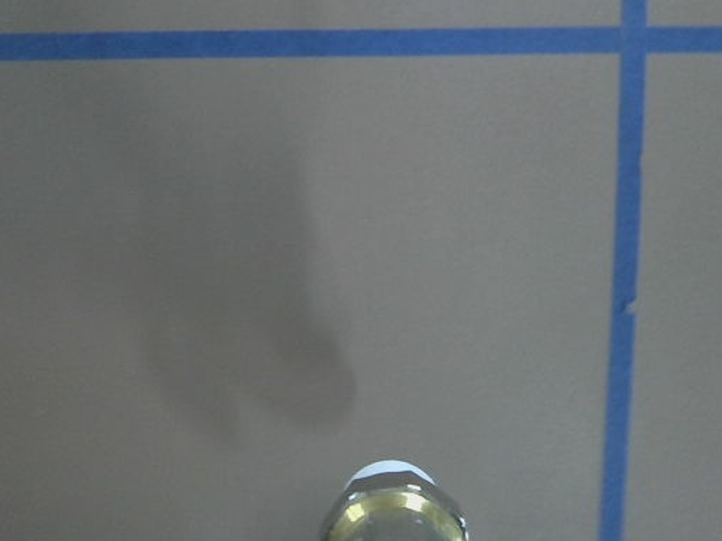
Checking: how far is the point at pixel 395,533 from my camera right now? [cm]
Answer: 17.8
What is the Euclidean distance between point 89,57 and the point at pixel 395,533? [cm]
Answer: 20.3
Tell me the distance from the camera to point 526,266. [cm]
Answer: 26.0
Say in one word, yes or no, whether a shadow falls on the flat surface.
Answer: Yes
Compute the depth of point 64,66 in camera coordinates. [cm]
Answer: 24.8
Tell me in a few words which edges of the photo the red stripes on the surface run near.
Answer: Stripes are blue; top and right
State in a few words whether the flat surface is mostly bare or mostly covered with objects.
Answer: Mostly bare
